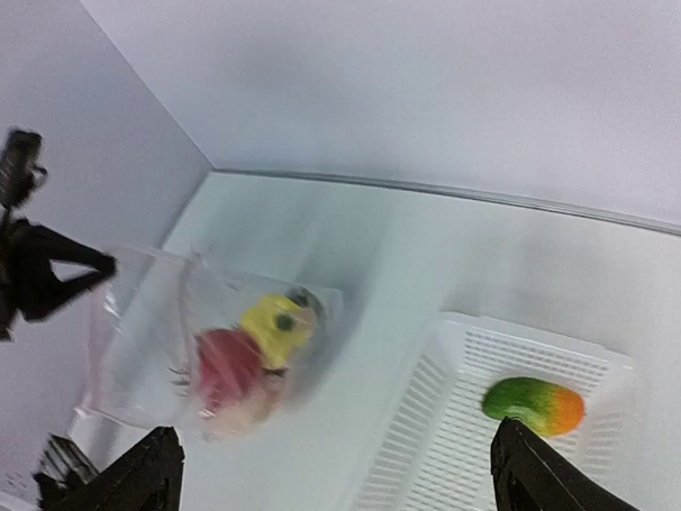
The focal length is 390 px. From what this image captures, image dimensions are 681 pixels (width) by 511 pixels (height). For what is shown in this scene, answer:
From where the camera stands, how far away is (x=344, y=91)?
1.774 feet

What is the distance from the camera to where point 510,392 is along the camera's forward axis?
1.251ft

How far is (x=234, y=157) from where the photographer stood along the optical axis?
838mm

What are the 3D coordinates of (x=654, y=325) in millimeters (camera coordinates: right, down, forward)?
(414, 92, 388)

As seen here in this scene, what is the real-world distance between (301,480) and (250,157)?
0.644 metres

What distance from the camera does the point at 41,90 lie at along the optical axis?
0.512 m

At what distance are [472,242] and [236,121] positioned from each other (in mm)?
496

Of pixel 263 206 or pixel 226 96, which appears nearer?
pixel 226 96

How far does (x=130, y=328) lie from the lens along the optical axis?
271mm

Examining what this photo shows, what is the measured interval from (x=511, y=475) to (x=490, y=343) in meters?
0.343

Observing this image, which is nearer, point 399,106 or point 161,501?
point 161,501

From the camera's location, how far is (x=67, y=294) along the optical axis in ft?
0.818

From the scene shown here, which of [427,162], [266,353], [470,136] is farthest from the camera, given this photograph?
[427,162]

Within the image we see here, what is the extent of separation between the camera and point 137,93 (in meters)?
0.691

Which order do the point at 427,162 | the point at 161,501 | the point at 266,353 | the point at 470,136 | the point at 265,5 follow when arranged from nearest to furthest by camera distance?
the point at 161,501 < the point at 266,353 < the point at 265,5 < the point at 470,136 < the point at 427,162

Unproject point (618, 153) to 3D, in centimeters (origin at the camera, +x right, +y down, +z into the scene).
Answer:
(36.9, -13.6, 40.9)

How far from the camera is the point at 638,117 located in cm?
35.0

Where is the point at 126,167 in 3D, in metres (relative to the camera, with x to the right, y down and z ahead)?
(-0.448, -0.184, 0.712)

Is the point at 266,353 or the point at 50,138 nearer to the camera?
the point at 266,353

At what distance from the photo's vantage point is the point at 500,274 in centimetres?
51.1

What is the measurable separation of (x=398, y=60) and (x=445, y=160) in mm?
187

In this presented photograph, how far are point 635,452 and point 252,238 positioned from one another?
2.307 ft

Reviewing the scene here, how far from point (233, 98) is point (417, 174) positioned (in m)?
0.360
